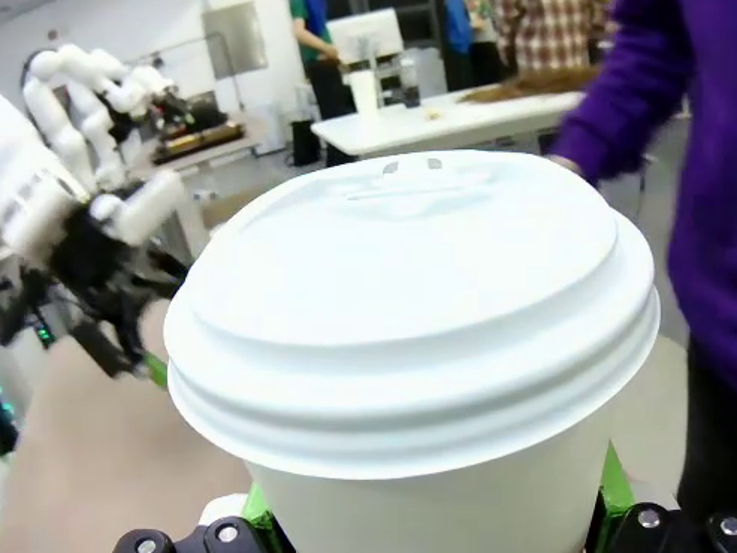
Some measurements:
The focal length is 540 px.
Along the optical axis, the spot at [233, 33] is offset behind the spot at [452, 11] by one hundred forty-six centimetres.
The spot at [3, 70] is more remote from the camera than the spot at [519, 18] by two hundred forty-eight centimetres.
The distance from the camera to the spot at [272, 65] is five hundred sixty-four centimetres.
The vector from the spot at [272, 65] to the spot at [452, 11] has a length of two hundred forty-one centimetres.
